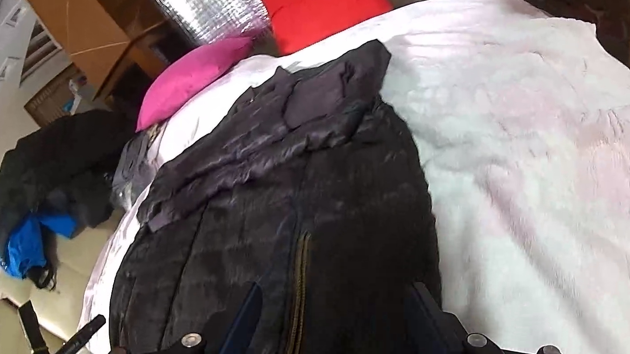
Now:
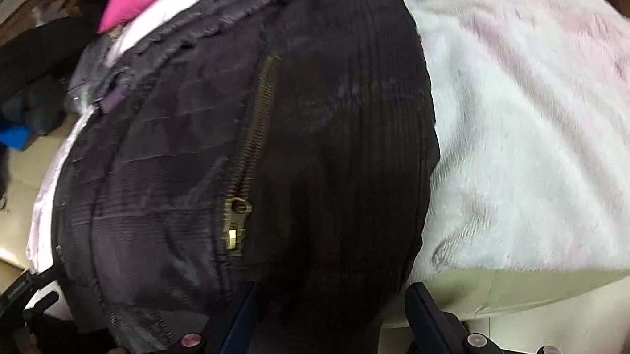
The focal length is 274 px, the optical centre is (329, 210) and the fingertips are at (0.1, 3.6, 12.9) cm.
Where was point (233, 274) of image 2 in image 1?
out of view
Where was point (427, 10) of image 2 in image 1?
[441, 166]
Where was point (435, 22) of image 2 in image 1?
[450, 183]
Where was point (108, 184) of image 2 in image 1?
[172, 330]
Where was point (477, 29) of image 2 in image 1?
[490, 191]
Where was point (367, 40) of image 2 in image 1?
[385, 230]
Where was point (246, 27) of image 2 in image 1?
[276, 182]
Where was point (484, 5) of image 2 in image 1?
[497, 159]
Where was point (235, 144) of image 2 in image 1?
[282, 335]
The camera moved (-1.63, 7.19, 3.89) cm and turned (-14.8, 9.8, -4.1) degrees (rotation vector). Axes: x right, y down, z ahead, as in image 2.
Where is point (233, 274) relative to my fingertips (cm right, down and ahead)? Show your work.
Match in image 1: out of view, so can't triangulate
Depth ≈ 12.7 cm
Right of the camera ≈ -4.8 cm
Down from the camera ≈ 3.2 cm
Offset = (right, down, depth) − fingertips = (-4.8, 3.2, 12.7) − (0.1, 3.6, 12.9) = (-4.9, -0.4, -0.2) cm
Is that point where the fingertips would close? maybe
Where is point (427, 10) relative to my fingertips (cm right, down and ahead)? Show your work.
Match in image 1: (441, 166)
Lens distortion: too large to triangulate
Depth ≈ 15.6 cm
Right of the camera ≈ 7.3 cm
Down from the camera ≈ -15.2 cm
Offset = (right, down, depth) − fingertips = (7.3, -15.2, 15.6) − (0.1, 3.6, 12.9) = (7.2, -18.8, 2.7) cm
Is that point where the fingertips would close? no
